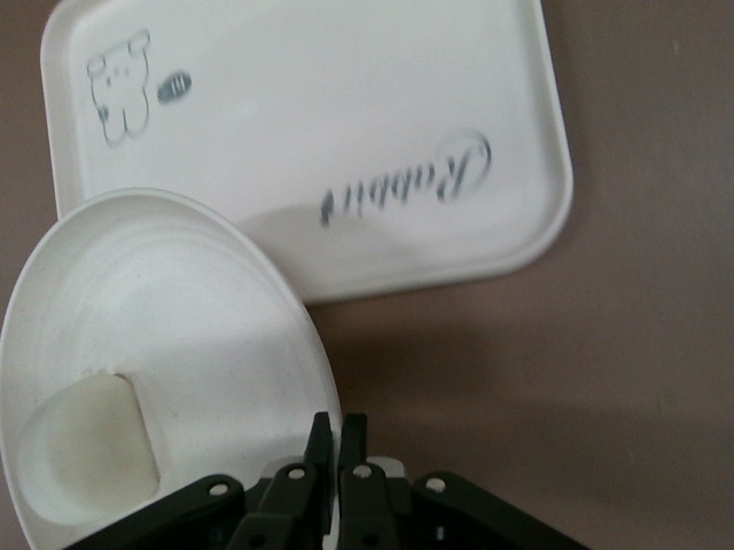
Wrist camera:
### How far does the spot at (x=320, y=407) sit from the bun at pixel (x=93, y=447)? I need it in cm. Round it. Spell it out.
Eleven centimetres.

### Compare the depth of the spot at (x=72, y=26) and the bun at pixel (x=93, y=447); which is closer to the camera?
The bun at pixel (x=93, y=447).

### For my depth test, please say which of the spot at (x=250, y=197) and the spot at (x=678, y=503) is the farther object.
The spot at (x=250, y=197).

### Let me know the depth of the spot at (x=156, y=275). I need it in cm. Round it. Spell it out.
Twenty-one centimetres.

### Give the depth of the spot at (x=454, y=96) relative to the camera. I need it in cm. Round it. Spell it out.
Nineteen centimetres.

